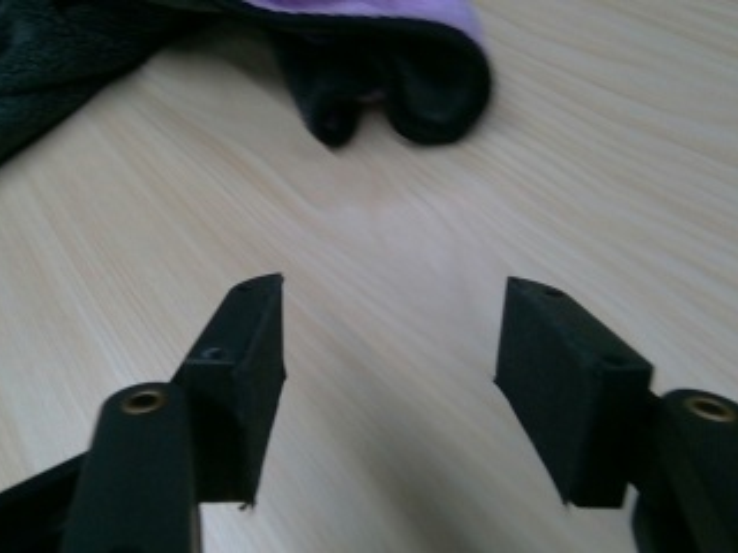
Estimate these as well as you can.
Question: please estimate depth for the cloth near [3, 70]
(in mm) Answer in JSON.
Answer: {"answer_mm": 216}

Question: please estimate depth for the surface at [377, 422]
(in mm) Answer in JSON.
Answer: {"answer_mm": 148}

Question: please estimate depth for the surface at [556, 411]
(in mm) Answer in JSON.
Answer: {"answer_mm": 81}

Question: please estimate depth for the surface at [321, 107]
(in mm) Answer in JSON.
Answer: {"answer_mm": 203}

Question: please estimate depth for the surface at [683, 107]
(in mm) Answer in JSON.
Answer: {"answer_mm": 203}

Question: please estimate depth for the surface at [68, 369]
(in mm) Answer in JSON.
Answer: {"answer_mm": 162}

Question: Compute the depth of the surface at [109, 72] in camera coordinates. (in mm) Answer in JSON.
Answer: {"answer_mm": 241}

